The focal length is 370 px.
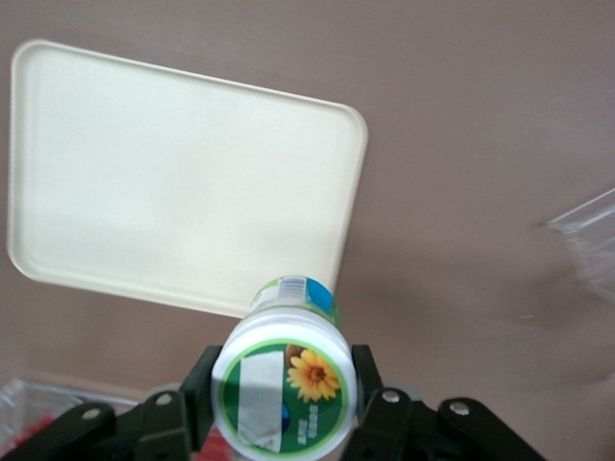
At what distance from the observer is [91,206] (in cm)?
43.1

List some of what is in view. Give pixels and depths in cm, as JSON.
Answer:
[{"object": "green gum", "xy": [285, 390], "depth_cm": 13.0}, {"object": "cream tray", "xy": [183, 173], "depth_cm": 42.4}]

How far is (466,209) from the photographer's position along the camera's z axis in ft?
1.431

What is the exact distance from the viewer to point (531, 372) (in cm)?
48.5

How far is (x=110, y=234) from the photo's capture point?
1.440 ft

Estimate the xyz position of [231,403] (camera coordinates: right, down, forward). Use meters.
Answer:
(-0.029, 0.061, 0.130)

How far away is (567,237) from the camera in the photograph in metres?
0.444

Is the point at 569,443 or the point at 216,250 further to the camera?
the point at 569,443

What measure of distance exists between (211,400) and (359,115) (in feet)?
1.145

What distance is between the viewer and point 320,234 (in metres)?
0.440

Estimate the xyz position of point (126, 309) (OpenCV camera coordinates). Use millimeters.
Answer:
(-233, 99, 462)

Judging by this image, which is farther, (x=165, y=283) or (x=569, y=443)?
(x=569, y=443)

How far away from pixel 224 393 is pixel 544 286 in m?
0.459

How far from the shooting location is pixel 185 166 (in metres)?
0.422

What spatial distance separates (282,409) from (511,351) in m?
0.450

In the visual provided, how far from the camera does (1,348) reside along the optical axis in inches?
18.60

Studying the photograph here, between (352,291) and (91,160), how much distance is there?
341mm
